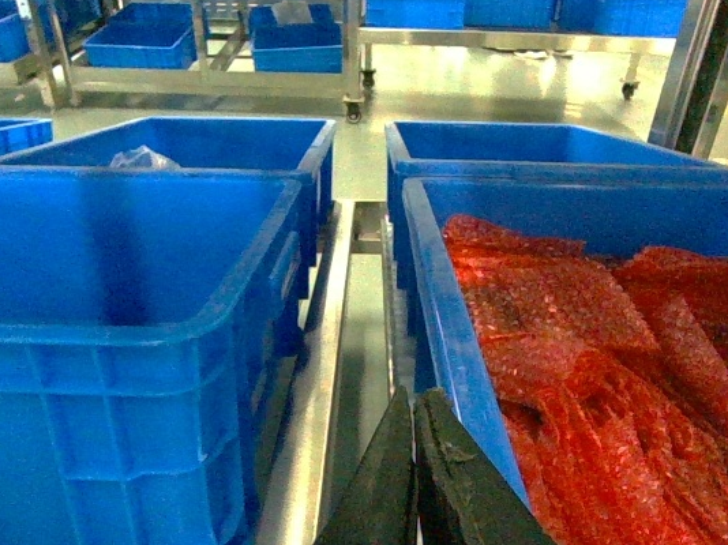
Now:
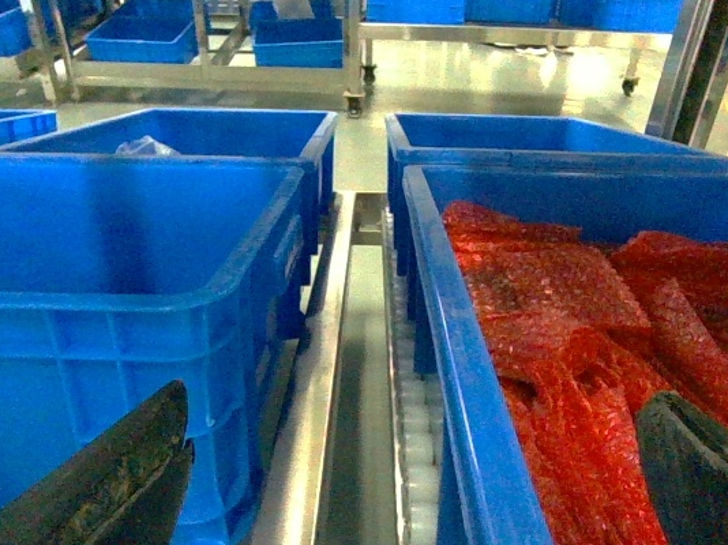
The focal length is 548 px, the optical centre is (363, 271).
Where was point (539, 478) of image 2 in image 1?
[547, 520]
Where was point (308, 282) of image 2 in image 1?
[307, 296]
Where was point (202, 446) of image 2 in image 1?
[193, 481]
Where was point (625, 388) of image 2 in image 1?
[634, 417]
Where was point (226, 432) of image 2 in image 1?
[219, 465]
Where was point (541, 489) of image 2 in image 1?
[549, 532]
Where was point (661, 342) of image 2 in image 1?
[670, 363]
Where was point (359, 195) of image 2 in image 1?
[358, 203]
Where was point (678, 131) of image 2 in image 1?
[681, 137]
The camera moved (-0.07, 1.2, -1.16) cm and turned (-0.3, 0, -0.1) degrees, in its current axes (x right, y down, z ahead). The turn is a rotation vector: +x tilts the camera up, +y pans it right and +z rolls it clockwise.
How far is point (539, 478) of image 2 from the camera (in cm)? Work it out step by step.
In image 1: (547, 520)
Lens distortion: small
With the camera's turn undone = (547, 520) rotated by (0.3, 0, 0.1) degrees = (546, 517)
Disparity in y = 517 - 478 = 39 px
Pixels from centre = 517 - 271 = 246 px
Depth = (focal length · move down - pixels from centre · move ahead) / disparity = (548 · 1.2 - 246 · (-1.16)) / 39 = (657.6 - (-285.36)) / 39 = 942.96 / 39 = 24.2 cm
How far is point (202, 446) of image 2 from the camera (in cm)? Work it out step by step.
In image 1: (193, 481)
Lens distortion: small
With the camera's turn undone = (193, 481) rotated by (0.3, 0, 0.1) degrees = (193, 477)
Disparity in y = 477 - 446 = 31 px
Pixels from centre = 477 - 271 = 206 px
Depth = (focal length · move down - pixels from centre · move ahead) / disparity = (548 · 1.2 - 206 · (-1.16)) / 31 = (657.6 - (-238.96)) / 31 = 896.56 / 31 = 28.9 cm
